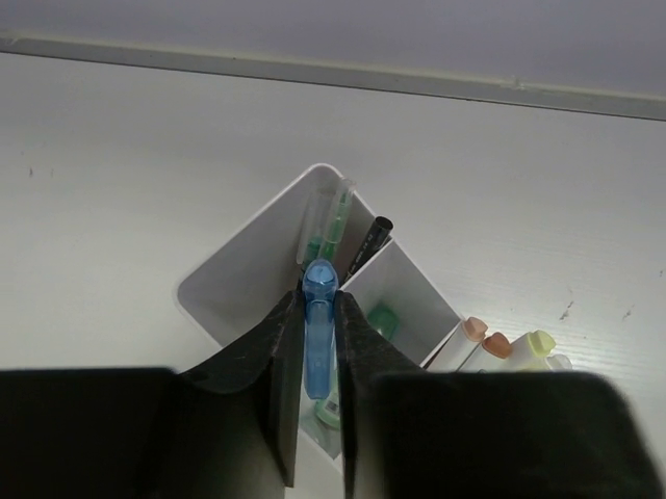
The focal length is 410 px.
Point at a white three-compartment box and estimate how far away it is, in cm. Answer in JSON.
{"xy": [234, 288], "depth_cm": 19.9}
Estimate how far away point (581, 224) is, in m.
0.318
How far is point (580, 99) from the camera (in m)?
0.383
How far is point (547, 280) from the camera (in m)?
0.302
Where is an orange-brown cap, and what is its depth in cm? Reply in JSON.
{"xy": [495, 343], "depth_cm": 18.8}
